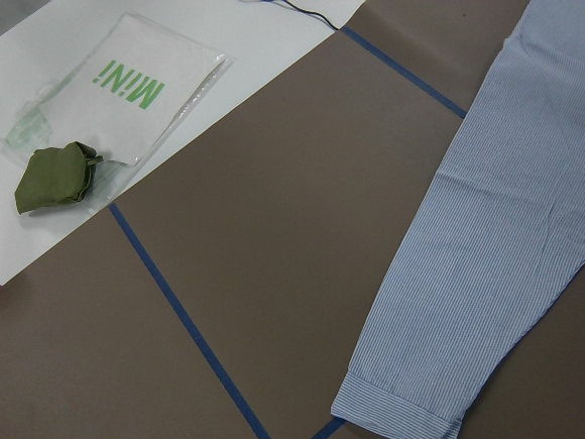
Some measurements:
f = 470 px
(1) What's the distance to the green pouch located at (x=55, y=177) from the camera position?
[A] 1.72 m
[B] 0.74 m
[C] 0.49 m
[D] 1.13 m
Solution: B
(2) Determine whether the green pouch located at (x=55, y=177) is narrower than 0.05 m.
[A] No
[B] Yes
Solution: A
